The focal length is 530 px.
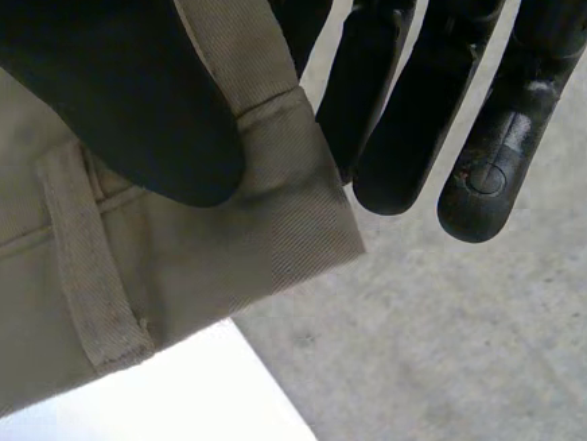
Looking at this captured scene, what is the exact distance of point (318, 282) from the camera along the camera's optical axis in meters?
0.73

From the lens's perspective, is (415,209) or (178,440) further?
(415,209)

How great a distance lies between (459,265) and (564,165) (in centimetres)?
17.5

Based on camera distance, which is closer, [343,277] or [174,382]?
[174,382]

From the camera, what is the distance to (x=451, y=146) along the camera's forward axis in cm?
67.7

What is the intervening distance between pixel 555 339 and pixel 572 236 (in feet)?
0.42

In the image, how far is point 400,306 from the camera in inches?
27.29

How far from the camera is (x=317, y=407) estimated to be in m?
0.73

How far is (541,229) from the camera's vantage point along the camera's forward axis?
2.101ft

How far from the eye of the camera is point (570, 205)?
0.63m

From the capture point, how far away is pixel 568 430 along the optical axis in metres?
0.63

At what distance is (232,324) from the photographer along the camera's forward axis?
755 millimetres

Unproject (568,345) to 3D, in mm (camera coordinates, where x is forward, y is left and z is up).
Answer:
(628, -334, -152)

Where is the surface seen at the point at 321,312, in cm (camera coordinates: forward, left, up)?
(72.8, -3.8, -12.6)

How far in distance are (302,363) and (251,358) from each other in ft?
0.23

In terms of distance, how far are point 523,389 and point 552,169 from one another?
0.27 m

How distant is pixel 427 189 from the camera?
0.68 meters

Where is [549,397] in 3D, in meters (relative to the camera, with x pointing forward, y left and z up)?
(0.634, -0.314, -0.216)

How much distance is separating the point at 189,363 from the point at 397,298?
0.28m

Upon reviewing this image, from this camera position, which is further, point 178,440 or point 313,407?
point 313,407

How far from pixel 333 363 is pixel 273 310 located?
0.359ft
